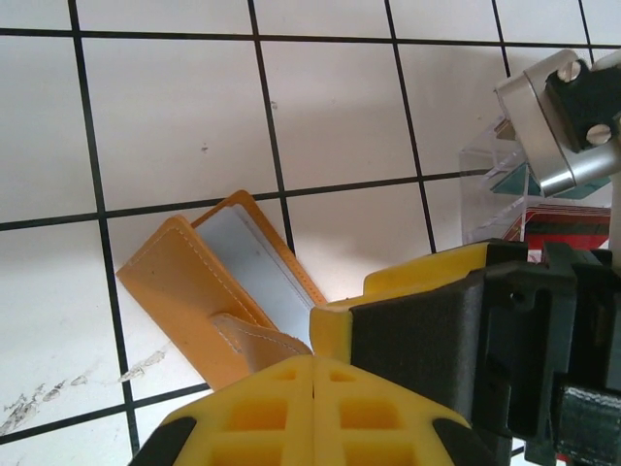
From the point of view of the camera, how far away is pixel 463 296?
0.328 feet

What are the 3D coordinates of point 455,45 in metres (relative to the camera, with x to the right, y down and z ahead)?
(0.111, -0.143, 0.287)

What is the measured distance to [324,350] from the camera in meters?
0.12

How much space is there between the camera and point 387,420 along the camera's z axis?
72mm

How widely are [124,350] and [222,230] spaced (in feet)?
0.27

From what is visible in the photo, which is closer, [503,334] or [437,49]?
[503,334]

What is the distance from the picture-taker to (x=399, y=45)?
0.27 m

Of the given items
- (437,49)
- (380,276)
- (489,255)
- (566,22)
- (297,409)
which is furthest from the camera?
(566,22)

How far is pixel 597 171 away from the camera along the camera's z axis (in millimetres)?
112

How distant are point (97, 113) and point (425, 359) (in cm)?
20.3

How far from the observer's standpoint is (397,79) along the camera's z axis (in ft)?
0.88

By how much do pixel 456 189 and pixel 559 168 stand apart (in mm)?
162

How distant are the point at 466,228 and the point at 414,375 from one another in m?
0.19

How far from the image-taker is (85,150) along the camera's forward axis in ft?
0.66

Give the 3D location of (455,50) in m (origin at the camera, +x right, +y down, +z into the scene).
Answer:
(0.111, -0.139, 0.287)

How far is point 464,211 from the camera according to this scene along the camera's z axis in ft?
0.89

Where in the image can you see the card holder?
[185, 277]

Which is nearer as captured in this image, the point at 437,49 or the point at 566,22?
the point at 437,49
